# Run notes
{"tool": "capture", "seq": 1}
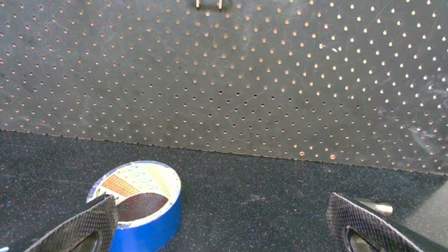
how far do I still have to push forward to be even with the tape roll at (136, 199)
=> 132 millimeters
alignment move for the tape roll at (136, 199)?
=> left 109 millimeters, down 138 millimeters
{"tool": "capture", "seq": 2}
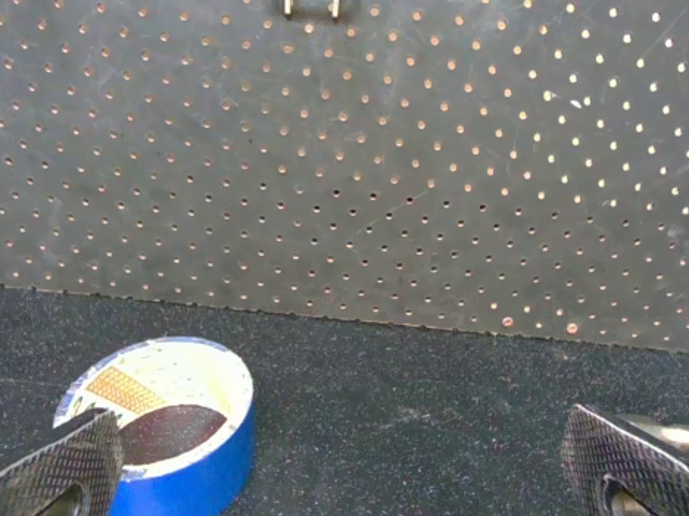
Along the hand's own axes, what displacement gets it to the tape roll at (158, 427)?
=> left 110 millimeters, down 138 millimeters, forward 126 millimeters
